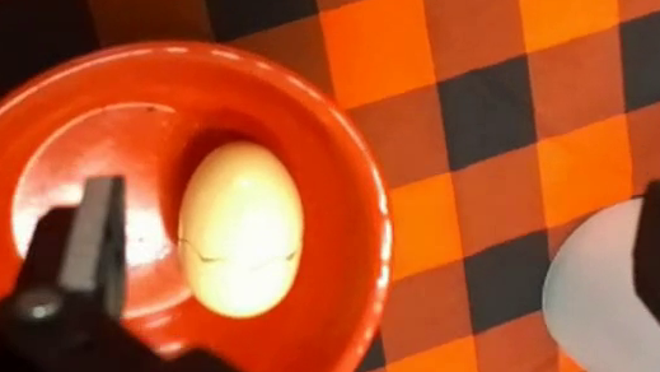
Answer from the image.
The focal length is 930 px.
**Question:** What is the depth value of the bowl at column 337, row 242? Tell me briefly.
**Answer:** Close to 34.2 cm.

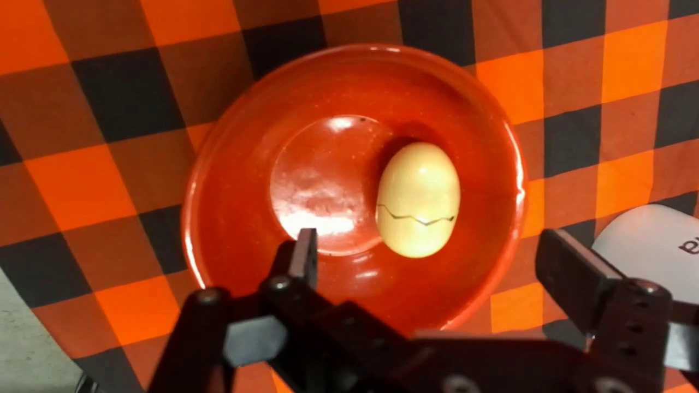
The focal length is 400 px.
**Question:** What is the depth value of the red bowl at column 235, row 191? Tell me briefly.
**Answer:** Close to 20.9 cm.

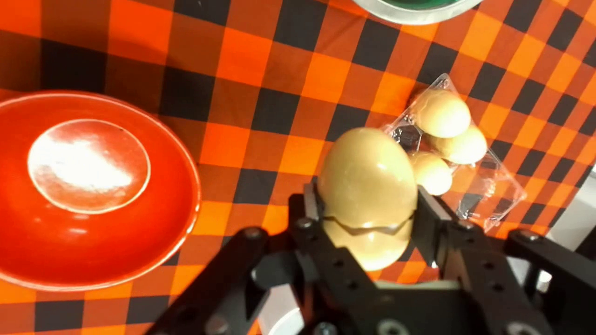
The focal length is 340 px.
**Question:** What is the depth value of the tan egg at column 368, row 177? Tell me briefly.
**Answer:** Close to 14.3 cm.

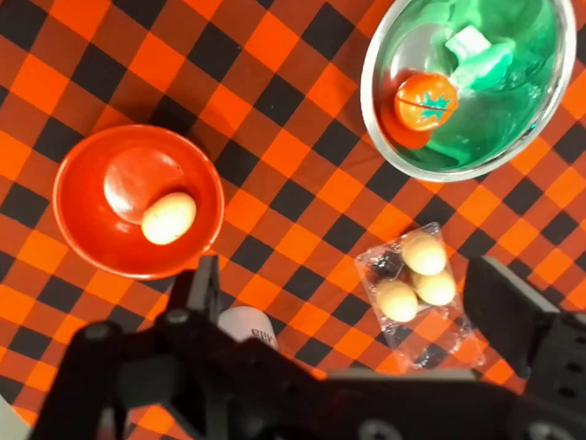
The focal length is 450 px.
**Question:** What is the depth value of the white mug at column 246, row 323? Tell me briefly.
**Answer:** Close to 53.4 cm.

